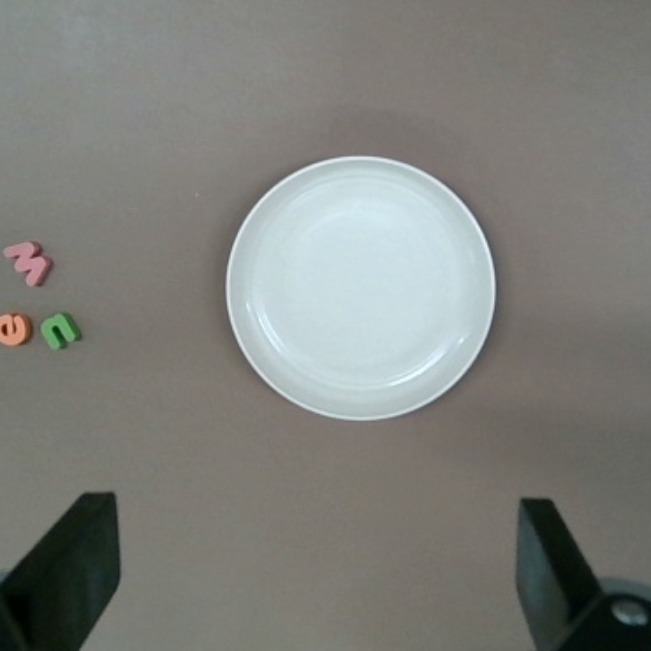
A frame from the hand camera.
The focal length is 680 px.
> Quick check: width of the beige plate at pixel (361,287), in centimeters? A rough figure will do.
20cm.
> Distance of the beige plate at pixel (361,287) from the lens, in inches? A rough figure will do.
20in.
